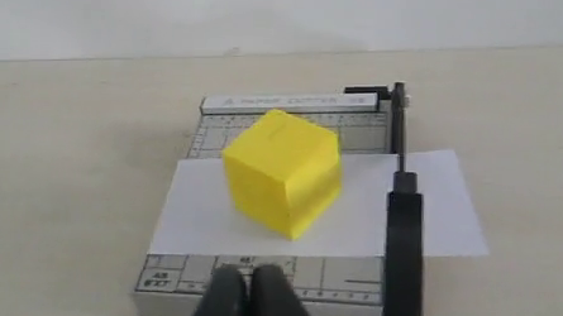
distance camera the cube located at x=282, y=171
Roughly is fine.
Answer: 17 inches, roughly.
Quick check: width of the cube located at x=282, y=171? Roughly is fine.
Answer: Around 4 inches, I'd say.
